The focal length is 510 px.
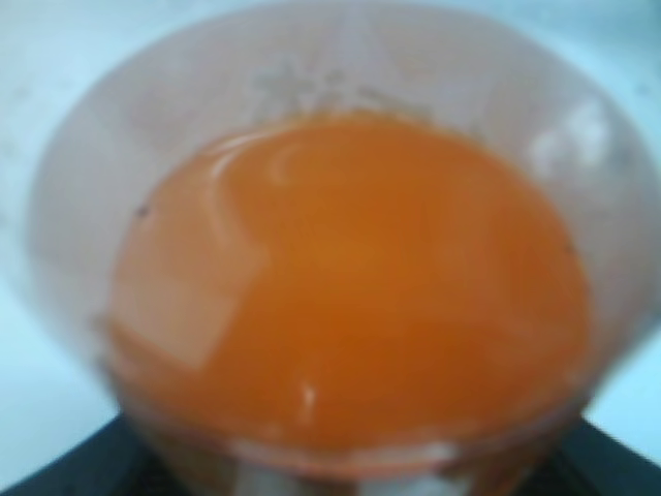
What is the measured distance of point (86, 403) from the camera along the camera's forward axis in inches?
7.81

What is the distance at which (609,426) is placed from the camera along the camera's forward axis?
185 mm

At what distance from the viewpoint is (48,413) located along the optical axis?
0.197 meters

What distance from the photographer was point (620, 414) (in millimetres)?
187

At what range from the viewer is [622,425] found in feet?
0.606

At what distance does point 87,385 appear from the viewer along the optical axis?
20.2cm

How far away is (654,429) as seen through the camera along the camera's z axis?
18.5 cm

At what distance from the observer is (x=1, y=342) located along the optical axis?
0.714 feet

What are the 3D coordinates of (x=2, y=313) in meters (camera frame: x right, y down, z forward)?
(-0.144, 0.036, 0.225)

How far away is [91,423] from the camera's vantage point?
194 mm

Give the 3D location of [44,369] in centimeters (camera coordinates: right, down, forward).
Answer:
(-11.6, 5.6, 20.8)
